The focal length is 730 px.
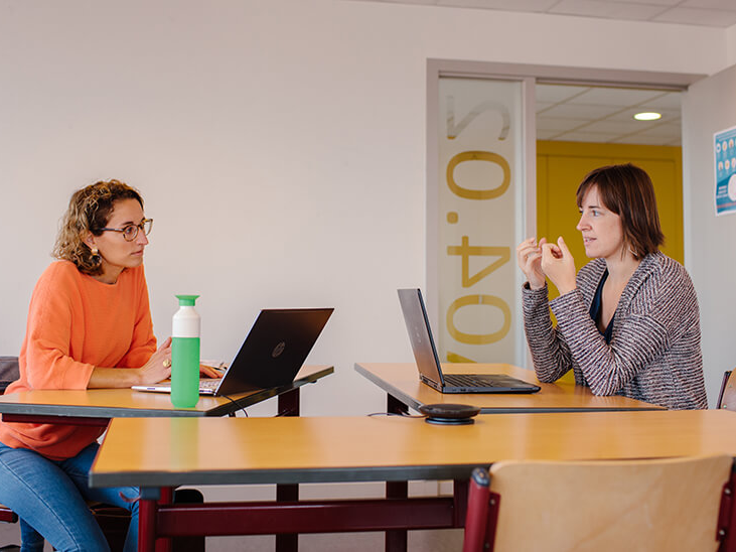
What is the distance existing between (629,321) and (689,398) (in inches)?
11.0

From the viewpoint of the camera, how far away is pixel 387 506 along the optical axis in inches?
49.5

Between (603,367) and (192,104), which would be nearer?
(603,367)

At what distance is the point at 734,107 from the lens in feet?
12.3

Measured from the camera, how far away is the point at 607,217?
2.17m

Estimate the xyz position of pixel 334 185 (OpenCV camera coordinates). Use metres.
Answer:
(-0.17, -0.47, 3.77)

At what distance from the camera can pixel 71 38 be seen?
357cm

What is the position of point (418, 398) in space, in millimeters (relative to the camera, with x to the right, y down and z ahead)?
(123, 299, 1772)

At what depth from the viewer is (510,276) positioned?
4014 millimetres

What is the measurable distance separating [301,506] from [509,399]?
2.52 feet

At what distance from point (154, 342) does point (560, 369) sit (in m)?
1.29

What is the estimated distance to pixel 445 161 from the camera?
3.93 meters

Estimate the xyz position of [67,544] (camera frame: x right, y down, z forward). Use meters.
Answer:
(-0.66, 0.59, 1.58)

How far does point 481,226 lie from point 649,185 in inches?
72.8

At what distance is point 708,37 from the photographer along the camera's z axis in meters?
4.18

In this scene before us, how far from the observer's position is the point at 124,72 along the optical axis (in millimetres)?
3610

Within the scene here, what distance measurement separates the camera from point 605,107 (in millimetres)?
5851

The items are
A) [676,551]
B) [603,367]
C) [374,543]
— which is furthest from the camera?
[374,543]

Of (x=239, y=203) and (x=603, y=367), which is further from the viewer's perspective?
(x=239, y=203)

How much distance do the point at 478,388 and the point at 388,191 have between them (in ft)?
6.73

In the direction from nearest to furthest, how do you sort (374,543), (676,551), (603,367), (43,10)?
(676,551) < (603,367) < (374,543) < (43,10)

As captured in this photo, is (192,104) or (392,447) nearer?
(392,447)

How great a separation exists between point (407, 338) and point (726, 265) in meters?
1.72
